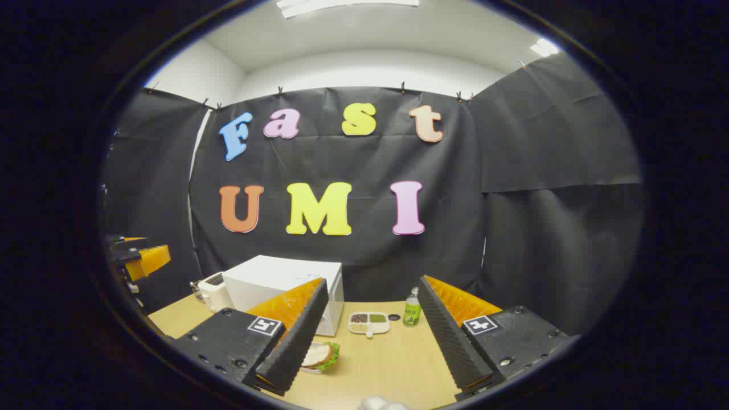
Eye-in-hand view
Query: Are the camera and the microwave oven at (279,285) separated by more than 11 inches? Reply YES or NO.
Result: YES
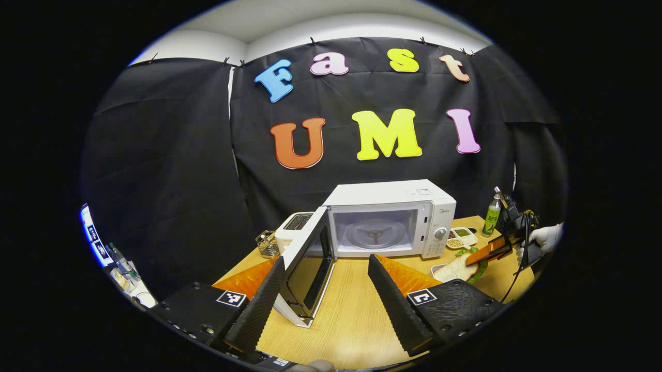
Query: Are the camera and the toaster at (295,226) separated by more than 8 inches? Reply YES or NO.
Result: YES
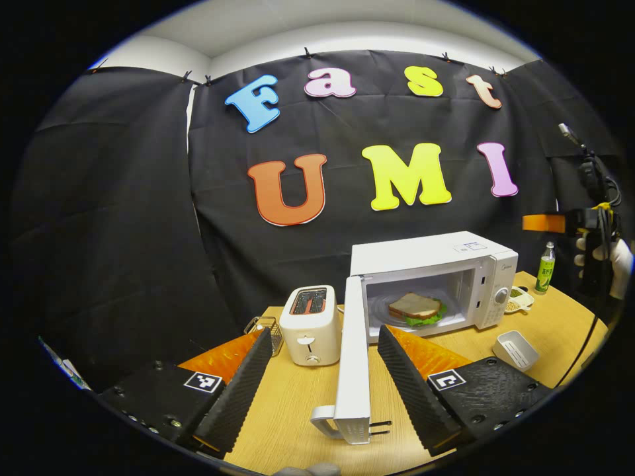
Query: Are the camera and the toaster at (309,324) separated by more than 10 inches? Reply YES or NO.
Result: YES
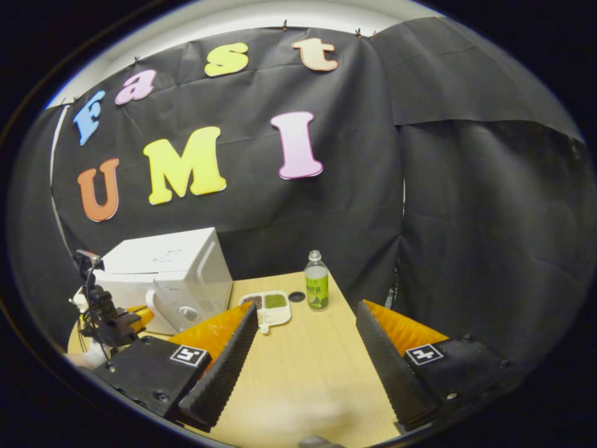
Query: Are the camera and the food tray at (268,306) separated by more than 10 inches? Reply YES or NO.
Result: YES
